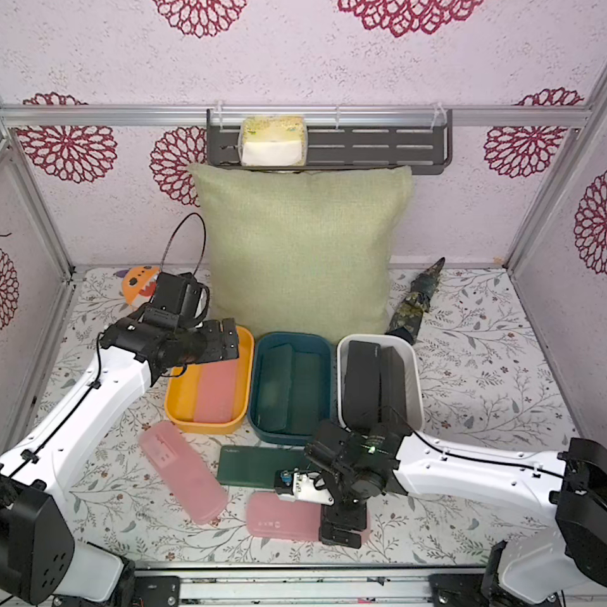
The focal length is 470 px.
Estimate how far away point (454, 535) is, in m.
0.824
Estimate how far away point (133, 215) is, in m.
1.154
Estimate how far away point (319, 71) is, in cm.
90.2
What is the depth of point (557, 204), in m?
1.097
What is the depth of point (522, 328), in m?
1.123
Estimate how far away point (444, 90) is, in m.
0.936
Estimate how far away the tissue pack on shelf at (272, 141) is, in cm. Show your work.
Physical size ≈ 10.8 cm
Endpoints: (272, 114), (272, 168)
Apparent size = 168 - 114 = 54 px
Depth = focal length · physical size / apparent size = 470 · 10.8 / 54 = 94.0 cm
